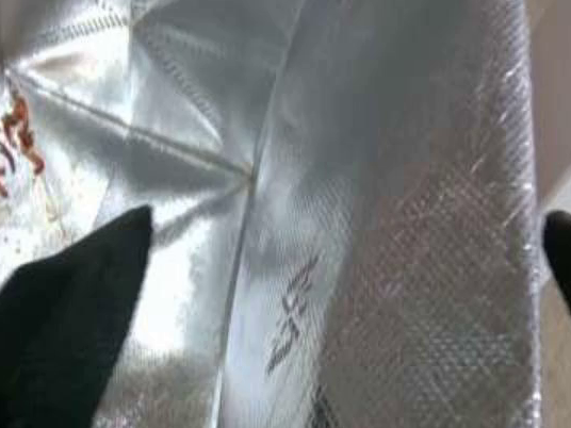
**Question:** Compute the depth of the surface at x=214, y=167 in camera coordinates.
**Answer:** Seen from the camera, the surface at x=214, y=167 lies at a depth of 0.372 m.

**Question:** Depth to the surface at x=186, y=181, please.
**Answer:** The camera is separated from the surface at x=186, y=181 by 0.365 m.

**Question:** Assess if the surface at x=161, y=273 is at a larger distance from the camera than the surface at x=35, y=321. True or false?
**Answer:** true

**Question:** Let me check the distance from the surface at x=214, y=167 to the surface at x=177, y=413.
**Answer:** The distance separating the surface at x=214, y=167 and the surface at x=177, y=413 is roughly 0.132 m.

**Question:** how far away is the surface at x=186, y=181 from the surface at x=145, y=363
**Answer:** The surface at x=145, y=363 and the surface at x=186, y=181 sit about 0.101 m from each other.

